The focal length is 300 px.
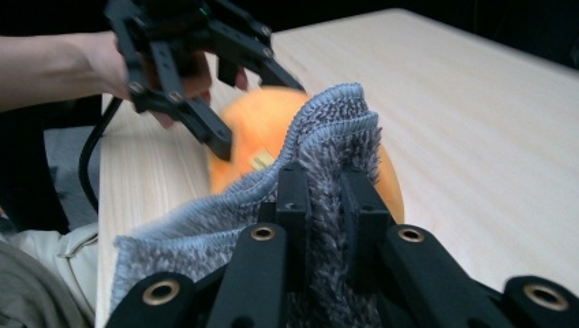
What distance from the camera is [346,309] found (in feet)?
0.264

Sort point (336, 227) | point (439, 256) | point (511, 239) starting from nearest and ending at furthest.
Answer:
1. point (439, 256)
2. point (336, 227)
3. point (511, 239)

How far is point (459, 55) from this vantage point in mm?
465

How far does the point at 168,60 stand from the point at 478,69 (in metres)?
0.432

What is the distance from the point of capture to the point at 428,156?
295mm

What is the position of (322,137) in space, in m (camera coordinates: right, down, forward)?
(0.011, -0.009, 0.101)

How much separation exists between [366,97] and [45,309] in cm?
40.4

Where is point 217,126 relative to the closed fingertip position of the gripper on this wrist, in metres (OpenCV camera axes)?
(-0.049, -0.028, 0.057)

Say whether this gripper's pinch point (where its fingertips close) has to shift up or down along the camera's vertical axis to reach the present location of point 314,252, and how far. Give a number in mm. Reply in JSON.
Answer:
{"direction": "down", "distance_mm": 19}

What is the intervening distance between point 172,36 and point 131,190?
152mm

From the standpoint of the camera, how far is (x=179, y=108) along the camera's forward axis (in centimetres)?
17.4

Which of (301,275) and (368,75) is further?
(368,75)

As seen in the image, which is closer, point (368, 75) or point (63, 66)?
point (63, 66)

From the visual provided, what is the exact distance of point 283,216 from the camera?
0.241 ft

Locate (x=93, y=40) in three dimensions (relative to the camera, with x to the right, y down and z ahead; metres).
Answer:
(-0.177, -0.112, 0.267)

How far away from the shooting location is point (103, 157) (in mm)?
316

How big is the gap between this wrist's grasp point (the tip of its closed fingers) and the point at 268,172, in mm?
18

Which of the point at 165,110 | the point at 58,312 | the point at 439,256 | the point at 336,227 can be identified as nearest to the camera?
the point at 439,256

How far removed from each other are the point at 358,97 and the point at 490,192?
0.692 ft

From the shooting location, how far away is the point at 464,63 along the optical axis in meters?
0.443

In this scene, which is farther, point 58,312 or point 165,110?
point 58,312

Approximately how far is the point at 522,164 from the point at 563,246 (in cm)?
9.1

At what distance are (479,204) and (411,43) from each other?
0.357 metres

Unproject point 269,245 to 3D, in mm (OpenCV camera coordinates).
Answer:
(-4, 18, 65)

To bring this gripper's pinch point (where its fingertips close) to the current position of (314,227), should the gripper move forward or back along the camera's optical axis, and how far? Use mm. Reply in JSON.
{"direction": "back", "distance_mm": 25}

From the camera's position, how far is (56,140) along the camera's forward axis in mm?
1463

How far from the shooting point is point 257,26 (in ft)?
0.714
